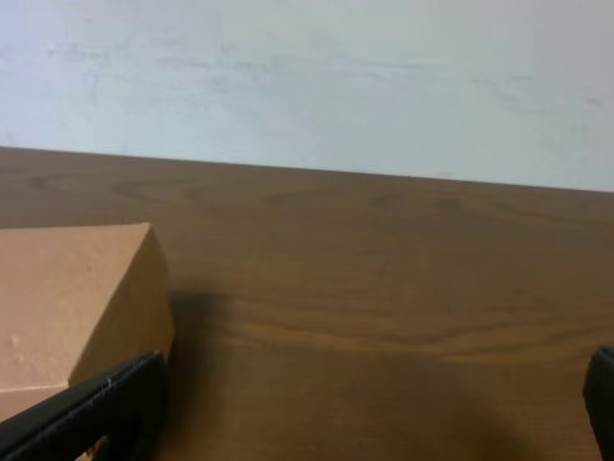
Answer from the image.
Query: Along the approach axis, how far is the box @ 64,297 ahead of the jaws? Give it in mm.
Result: 99 mm
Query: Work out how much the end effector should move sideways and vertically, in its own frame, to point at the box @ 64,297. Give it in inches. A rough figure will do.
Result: left 6 in, then down 2 in
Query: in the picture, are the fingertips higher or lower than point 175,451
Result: higher
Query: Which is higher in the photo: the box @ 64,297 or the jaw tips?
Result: the box @ 64,297
